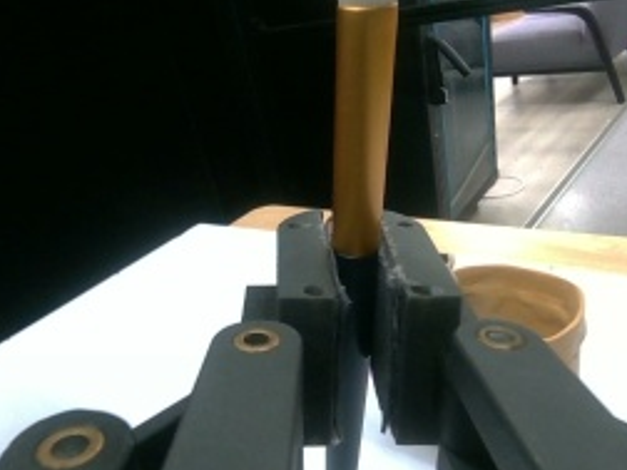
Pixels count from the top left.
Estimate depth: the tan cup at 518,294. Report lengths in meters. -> 0.284 meters
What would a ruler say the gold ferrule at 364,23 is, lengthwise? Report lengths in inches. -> 1.6 inches
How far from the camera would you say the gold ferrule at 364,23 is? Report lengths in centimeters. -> 8.5 centimeters
